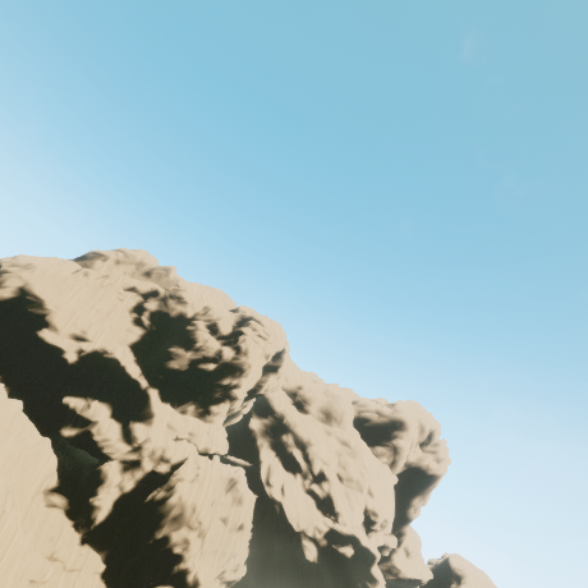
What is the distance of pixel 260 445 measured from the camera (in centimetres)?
6810

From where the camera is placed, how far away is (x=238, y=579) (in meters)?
50.9

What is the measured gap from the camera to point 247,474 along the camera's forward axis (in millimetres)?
63019

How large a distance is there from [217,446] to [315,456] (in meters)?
22.2

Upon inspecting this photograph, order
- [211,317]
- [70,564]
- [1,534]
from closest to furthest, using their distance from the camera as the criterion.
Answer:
[1,534], [70,564], [211,317]

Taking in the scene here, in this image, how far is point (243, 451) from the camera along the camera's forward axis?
71.1 meters

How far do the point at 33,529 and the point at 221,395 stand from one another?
23.2 metres

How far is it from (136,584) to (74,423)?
17.1 metres

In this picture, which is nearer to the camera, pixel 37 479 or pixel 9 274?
pixel 37 479

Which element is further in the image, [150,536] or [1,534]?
[150,536]

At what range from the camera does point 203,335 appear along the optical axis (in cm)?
5442

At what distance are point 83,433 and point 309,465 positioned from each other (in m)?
35.6

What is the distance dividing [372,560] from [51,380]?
45.8m

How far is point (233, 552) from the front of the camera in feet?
165

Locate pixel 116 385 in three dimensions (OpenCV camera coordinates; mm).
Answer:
(-21271, 10972, 48716)

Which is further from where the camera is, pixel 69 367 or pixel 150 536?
pixel 69 367

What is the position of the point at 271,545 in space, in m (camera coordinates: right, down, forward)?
(-3.10, 33.36, 55.72)

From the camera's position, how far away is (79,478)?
42.1 m

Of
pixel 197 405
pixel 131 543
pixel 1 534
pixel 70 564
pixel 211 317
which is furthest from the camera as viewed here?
pixel 211 317

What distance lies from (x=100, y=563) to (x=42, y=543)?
616 centimetres

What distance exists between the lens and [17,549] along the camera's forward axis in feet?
91.2

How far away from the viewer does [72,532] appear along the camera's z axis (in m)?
37.8

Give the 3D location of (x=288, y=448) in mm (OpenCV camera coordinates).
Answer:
(-1089, 25179, 67965)
